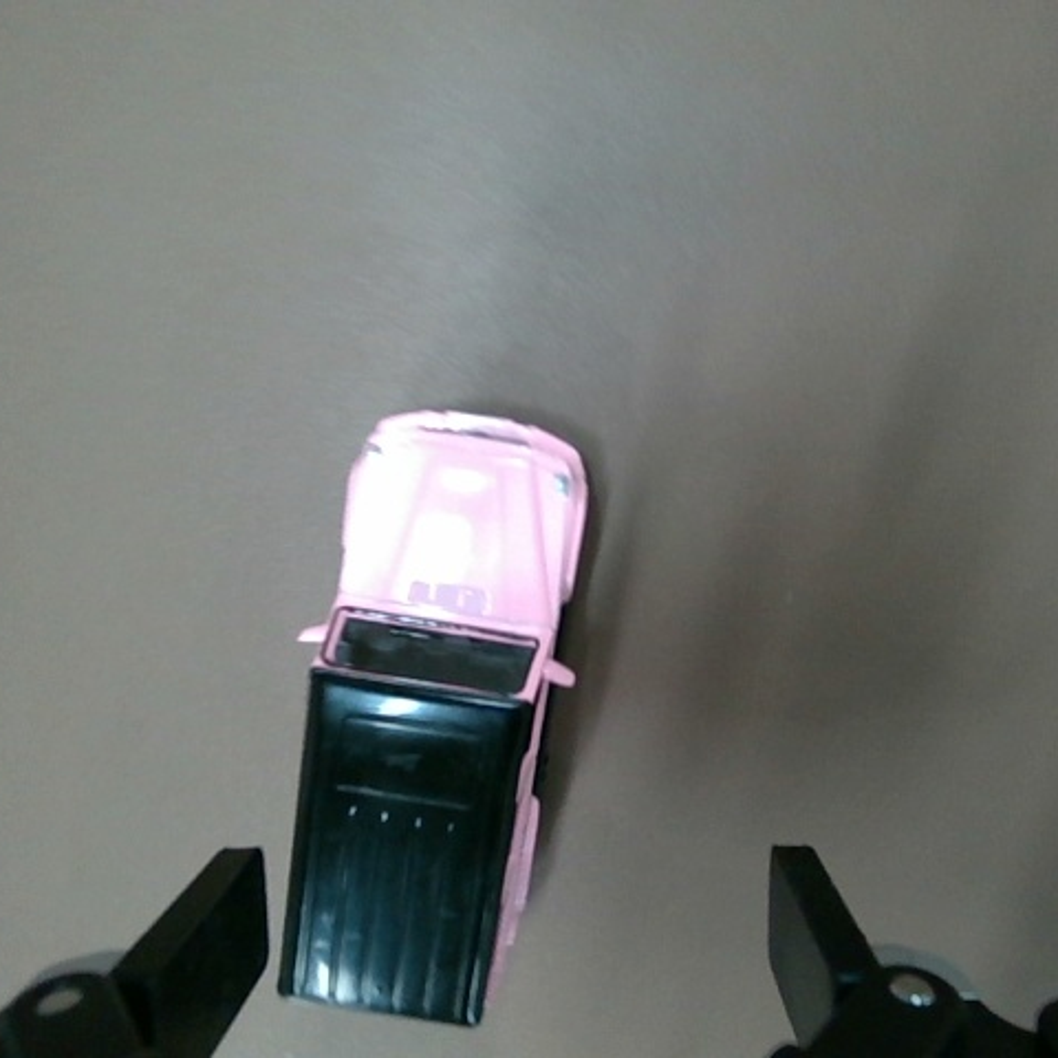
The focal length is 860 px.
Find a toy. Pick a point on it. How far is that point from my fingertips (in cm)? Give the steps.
Where the fingertips would meet: at (519, 861), depth ~ 16.4 cm
Toy: at (437, 671), depth ~ 16.3 cm
Ahead = object depth - fingertip depth = 16.3 - 16.4 = -0.1 cm
Right of the fingertips ~ -1.6 cm
Down from the fingertips ~ -3.7 cm
Total distance = sqrt(ahead**2 + right**2 + down**2) = sqrt((-0.1)**2 + (-1.6)**2 + (-3.7)**2) = 4.0 cm
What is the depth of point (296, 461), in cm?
20.4
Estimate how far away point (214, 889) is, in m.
0.134
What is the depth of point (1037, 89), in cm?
18.5
